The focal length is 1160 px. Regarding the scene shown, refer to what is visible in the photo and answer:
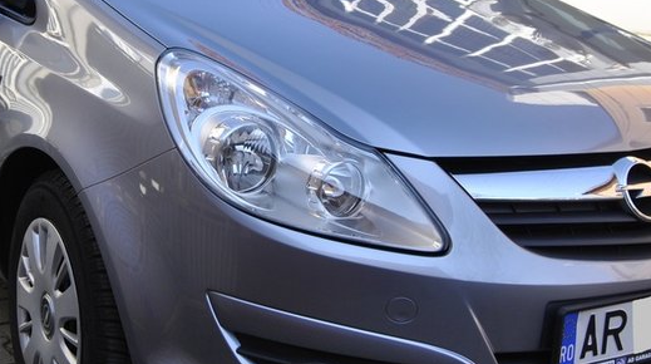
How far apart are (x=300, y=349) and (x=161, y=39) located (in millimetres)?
809

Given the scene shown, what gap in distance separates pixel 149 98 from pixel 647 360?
4.09 ft

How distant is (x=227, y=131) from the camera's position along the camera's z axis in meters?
2.46

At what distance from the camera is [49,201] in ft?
9.28

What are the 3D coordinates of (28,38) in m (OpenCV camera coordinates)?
(-0.81, -0.39, 3.11)

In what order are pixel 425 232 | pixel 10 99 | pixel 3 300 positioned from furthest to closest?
1. pixel 3 300
2. pixel 10 99
3. pixel 425 232

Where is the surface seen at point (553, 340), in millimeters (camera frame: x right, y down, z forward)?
(465, 324, 2468)

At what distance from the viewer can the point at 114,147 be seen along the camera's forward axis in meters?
2.63

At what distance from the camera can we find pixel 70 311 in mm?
2804

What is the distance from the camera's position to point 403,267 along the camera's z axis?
7.73 ft

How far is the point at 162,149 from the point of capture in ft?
8.22

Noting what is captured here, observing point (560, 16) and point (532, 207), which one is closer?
point (532, 207)

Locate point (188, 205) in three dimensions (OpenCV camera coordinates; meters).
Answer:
(-0.29, 0.05, 2.43)

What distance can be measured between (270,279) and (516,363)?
1.78 feet

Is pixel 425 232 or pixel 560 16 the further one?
pixel 560 16

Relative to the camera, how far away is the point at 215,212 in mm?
2398

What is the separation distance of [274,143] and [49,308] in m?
0.86

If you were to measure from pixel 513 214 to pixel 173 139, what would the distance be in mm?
730

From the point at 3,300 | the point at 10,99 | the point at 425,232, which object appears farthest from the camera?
the point at 3,300

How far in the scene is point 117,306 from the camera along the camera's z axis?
262 centimetres

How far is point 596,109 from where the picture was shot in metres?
2.69

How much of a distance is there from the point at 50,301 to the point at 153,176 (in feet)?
1.95
